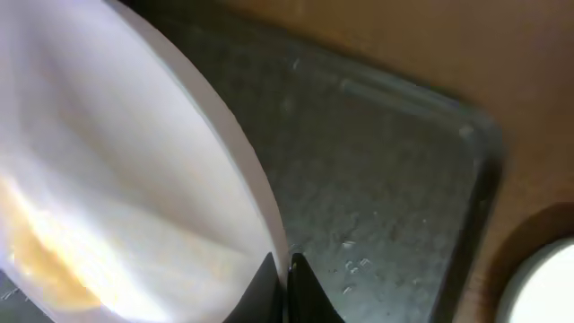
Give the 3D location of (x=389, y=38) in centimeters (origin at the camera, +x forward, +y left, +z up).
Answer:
(25.3, -9.2, 10.7)

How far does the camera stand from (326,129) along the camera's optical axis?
0.25 meters

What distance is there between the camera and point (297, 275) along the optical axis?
75 millimetres

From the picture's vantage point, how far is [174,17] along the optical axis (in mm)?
229

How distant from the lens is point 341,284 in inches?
9.93

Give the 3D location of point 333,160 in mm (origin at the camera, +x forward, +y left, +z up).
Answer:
(249, -42, 0)

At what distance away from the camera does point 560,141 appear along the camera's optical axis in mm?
277

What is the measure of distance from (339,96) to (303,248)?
0.435ft

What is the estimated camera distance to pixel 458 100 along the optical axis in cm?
26.2

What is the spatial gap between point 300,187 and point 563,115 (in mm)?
265

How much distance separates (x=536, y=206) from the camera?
27.6cm

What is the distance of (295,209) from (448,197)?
14.2 cm

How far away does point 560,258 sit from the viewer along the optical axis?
0.27m

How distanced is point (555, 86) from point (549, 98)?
0.042ft

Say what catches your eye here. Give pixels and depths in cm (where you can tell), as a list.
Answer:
- tray (386, 179): 25.5 cm
- plate (117, 179)
